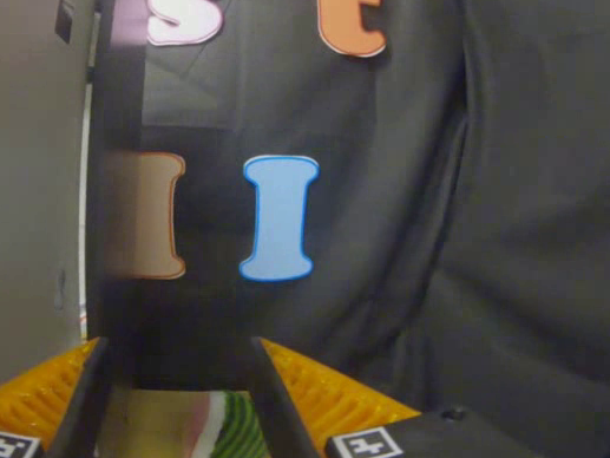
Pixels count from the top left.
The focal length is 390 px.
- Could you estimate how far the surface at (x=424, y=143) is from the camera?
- It's roughly 27.7 inches from the lens.
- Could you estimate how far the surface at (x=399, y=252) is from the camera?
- It's roughly 29.9 inches from the lens.
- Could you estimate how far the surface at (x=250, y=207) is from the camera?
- It's roughly 29.0 inches from the lens.
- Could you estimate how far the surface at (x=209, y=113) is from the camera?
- It's roughly 27.5 inches from the lens.
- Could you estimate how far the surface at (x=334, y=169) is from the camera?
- It's roughly 28.9 inches from the lens.
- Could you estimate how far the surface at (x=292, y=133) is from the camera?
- It's roughly 28.2 inches from the lens.
